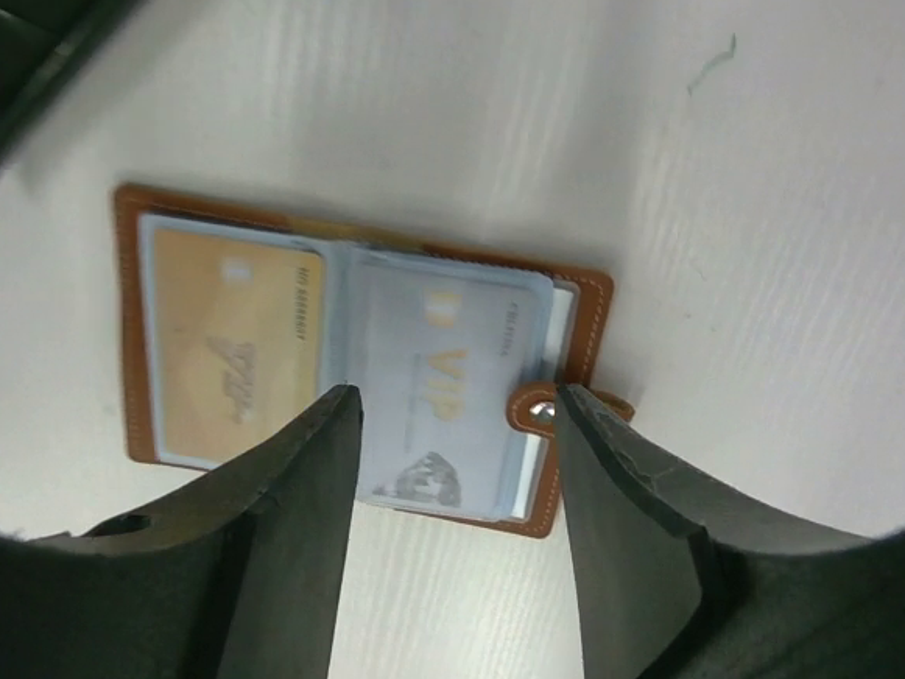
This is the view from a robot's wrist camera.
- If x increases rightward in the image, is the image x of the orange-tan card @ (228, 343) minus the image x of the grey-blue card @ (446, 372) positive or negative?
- Negative.
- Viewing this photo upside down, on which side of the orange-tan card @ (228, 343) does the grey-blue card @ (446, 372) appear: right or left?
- Left.
